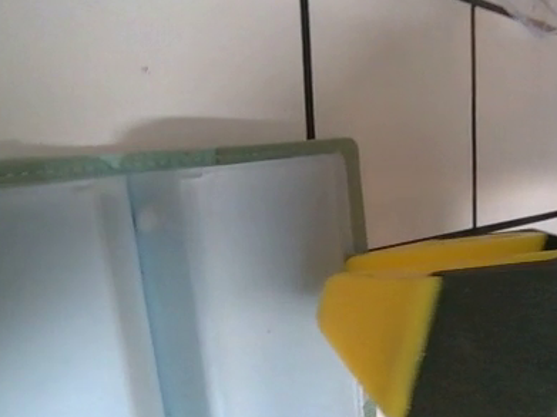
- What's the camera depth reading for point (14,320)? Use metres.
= 0.116
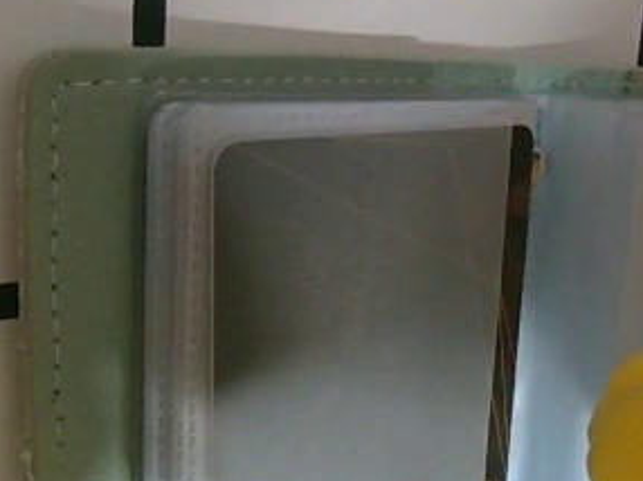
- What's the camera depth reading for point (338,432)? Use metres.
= 0.118
